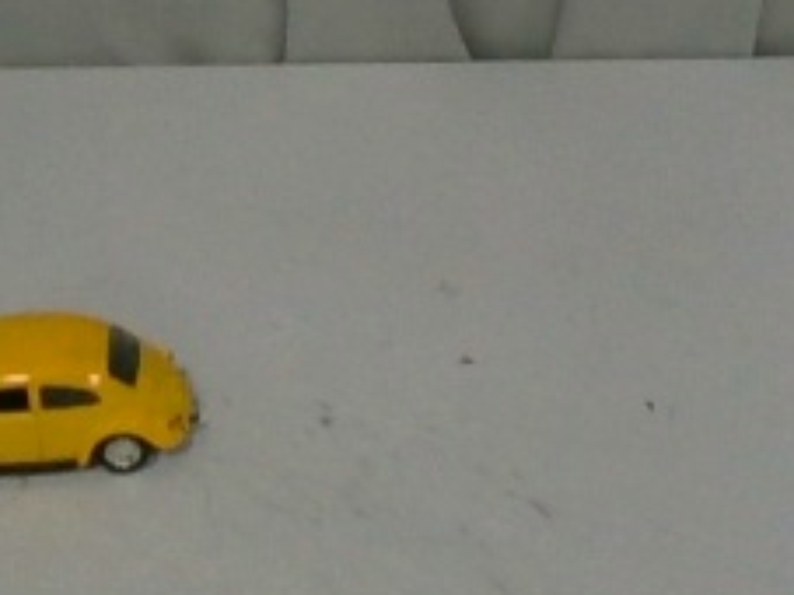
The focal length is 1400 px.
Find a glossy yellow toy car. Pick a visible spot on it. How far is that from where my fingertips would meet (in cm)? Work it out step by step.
Where the fingertips would meet: at (386, 414), depth: about 10.0 cm
Glossy yellow toy car: at (47, 390), depth: about 39.6 cm
Forward = object depth - fingertip depth = 39.6 - 10.0 = 29.6 cm
Right of the fingertips: about -7.3 cm
Down from the fingertips: about 6.0 cm
Distance = sqrt(forward^2 + right^2 + down^2) = sqrt(29.6^2 + (-7.3)^2 + 6.0^2) = 31.1 cm
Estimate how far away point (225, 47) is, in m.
0.65
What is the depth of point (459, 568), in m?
0.40
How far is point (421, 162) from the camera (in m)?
0.60
